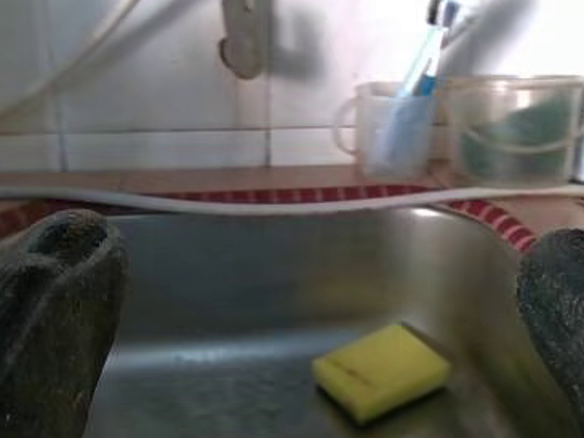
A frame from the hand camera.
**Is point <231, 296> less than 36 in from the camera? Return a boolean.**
true

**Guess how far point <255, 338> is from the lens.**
approximately 22.9 in

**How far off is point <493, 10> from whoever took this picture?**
approximately 23.3 in

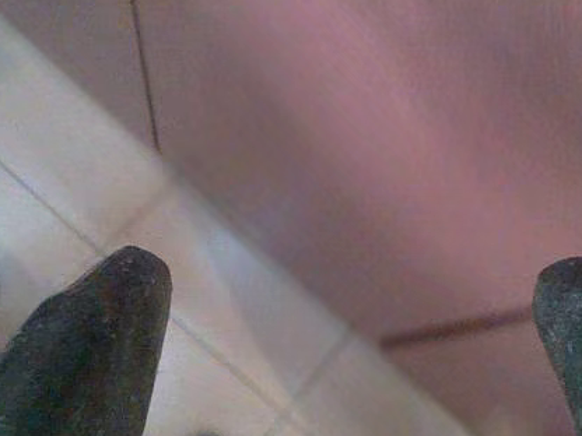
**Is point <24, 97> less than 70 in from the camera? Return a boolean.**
true

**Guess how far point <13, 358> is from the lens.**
approximately 2.6 in

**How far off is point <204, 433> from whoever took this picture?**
approximately 26.2 in

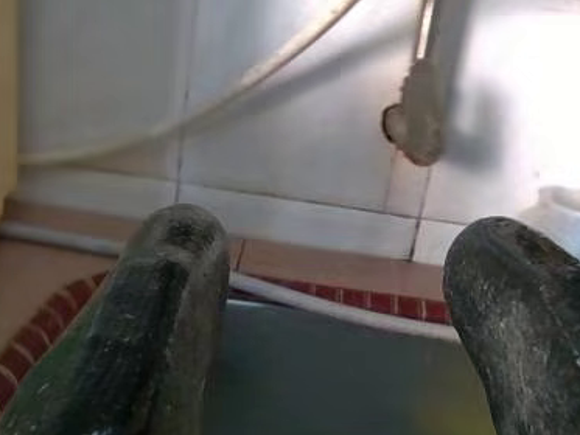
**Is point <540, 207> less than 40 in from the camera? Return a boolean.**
true

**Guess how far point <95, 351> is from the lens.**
approximately 2.5 in

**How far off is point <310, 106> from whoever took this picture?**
approximately 18.2 in

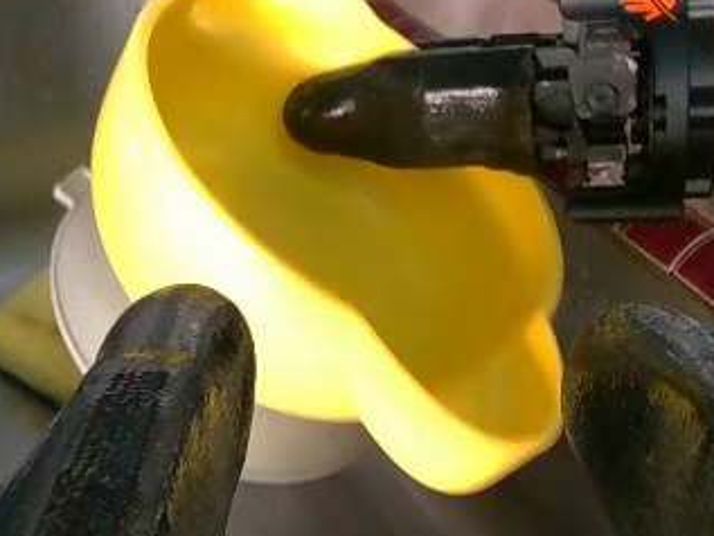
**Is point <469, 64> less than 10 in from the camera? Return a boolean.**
true

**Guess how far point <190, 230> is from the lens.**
approximately 7.0 in

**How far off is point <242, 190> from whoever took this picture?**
approximately 9.4 in

